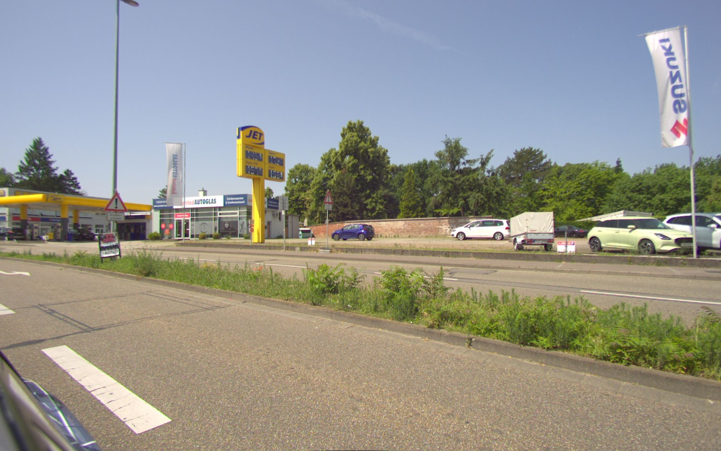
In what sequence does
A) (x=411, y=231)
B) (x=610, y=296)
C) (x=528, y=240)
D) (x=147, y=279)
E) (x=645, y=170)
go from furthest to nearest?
(x=645, y=170) → (x=411, y=231) → (x=528, y=240) → (x=147, y=279) → (x=610, y=296)

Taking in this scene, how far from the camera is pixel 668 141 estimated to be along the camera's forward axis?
12.8 m

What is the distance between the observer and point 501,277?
35.7 ft

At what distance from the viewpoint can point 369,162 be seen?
61900mm

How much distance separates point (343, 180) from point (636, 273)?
4357cm

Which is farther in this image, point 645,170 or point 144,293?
point 645,170

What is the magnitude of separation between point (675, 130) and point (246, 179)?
2274 cm

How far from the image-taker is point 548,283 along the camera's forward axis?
949cm

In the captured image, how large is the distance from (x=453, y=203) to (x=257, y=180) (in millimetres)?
22052

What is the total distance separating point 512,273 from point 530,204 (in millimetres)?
61934

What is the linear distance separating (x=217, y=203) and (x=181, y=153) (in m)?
10.6

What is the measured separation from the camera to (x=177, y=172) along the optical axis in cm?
2999

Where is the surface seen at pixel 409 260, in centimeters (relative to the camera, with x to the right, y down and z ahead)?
(236, 151, 1624)

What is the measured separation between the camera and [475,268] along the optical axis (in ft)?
44.7

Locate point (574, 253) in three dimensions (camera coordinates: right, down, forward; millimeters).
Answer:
(8445, 1098, 14416)

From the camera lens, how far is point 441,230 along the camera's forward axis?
137 ft

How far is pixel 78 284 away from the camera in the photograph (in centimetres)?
1070

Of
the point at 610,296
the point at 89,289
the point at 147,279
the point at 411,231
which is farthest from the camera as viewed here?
the point at 411,231

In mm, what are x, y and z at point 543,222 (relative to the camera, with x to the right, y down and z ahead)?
(8031, -59, 15994)

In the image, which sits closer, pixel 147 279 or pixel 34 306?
pixel 34 306

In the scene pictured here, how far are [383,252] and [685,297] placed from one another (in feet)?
41.9

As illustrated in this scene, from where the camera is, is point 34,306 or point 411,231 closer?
point 34,306

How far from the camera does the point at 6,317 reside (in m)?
6.52
